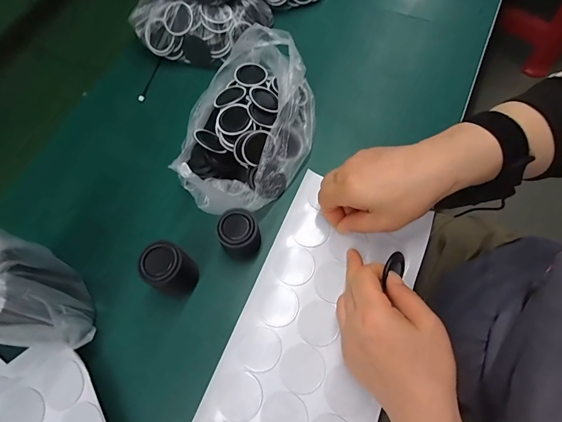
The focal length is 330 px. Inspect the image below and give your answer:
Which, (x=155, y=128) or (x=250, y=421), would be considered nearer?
(x=250, y=421)

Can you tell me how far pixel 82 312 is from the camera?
0.979ft

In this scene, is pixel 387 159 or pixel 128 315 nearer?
pixel 387 159

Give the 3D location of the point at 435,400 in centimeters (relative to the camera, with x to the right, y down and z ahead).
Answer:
(10.4, 12.8, 22.5)

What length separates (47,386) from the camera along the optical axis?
29.4 centimetres

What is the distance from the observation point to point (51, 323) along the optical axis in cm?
26.5

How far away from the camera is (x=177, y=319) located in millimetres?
380

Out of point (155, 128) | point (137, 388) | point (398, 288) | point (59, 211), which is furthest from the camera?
point (155, 128)

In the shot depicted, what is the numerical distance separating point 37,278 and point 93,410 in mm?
121

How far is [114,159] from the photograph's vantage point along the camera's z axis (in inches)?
16.46

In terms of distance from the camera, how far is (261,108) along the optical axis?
1.195ft

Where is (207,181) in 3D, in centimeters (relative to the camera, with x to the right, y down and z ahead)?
(-7.7, -3.1, 35.0)

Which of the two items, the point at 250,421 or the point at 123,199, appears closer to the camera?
the point at 250,421

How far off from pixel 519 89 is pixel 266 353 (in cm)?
151.1

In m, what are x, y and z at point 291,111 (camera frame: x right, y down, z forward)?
(0.011, -0.106, 0.357)

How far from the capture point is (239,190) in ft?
1.144

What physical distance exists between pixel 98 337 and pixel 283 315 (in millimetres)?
176

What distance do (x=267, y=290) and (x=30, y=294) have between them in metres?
0.187

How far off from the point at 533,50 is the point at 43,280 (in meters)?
1.574

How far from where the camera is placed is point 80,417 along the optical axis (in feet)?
0.921

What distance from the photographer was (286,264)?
331 millimetres

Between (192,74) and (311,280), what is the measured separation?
30.7 cm

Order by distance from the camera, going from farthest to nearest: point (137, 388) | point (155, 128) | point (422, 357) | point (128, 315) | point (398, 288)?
point (155, 128), point (128, 315), point (137, 388), point (398, 288), point (422, 357)
